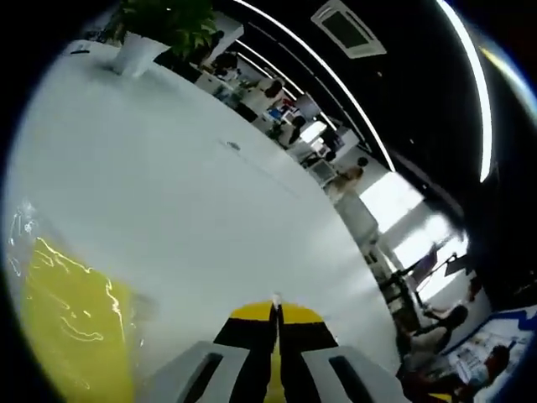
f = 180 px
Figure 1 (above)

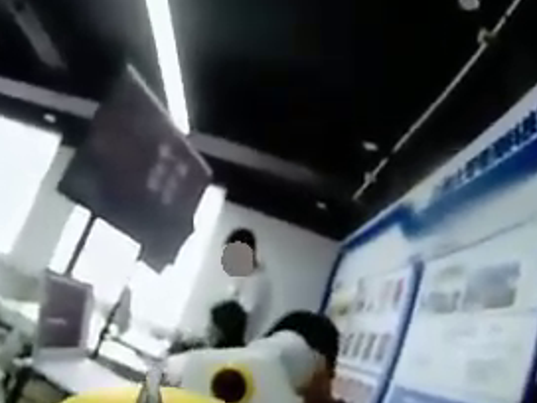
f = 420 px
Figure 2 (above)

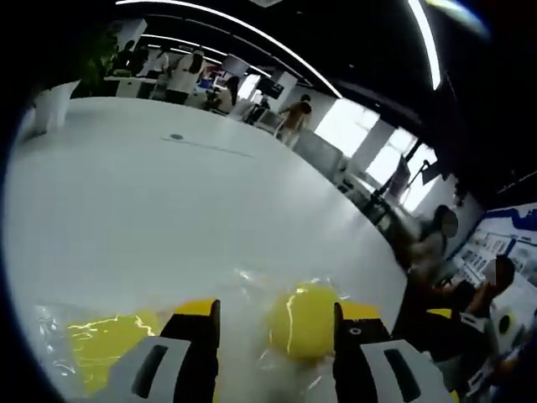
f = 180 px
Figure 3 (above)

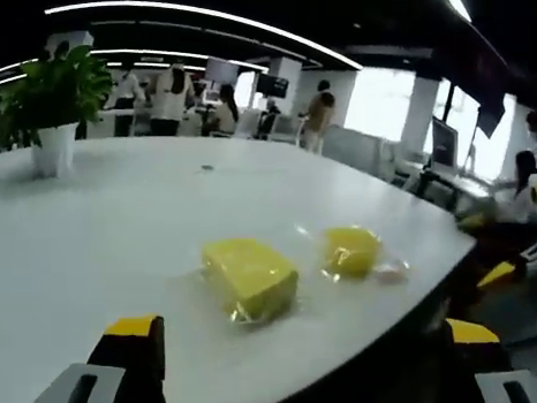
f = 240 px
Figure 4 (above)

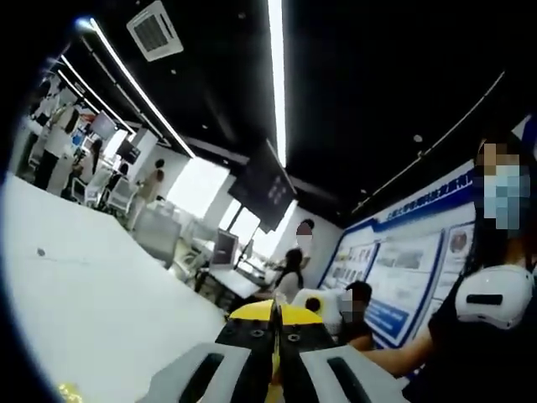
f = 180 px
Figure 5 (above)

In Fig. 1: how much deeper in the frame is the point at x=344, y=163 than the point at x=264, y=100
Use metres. 4.20 metres.
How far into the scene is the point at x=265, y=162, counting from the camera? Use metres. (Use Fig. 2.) 4.13 metres.
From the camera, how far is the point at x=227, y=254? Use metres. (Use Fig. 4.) 0.24 metres.
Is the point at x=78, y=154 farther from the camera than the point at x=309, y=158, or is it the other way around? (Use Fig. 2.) The point at x=309, y=158.
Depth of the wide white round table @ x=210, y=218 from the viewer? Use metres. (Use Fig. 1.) 0.20 metres.
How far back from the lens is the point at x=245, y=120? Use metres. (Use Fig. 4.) 2.91 metres.
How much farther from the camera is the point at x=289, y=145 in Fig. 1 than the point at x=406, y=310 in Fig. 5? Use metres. 1.56 metres.
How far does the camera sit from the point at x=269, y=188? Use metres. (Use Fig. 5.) 1.04 metres.
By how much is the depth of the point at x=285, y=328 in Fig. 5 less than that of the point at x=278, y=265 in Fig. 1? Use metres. 0.17 metres.
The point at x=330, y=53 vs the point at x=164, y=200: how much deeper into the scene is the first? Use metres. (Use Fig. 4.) 3.94 metres.
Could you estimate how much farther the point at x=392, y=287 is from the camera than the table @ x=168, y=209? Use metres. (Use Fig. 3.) 0.16 metres.
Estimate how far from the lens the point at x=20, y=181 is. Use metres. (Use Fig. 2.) 4.68 metres.
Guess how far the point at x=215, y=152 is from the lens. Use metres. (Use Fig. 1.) 0.33 metres.
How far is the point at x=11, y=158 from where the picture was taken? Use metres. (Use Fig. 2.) 4.73 metres.
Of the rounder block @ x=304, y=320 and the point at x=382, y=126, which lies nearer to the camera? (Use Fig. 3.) The rounder block @ x=304, y=320.
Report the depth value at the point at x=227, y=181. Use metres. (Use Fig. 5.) 5.16 metres.
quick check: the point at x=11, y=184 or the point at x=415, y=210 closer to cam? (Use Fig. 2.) The point at x=415, y=210.
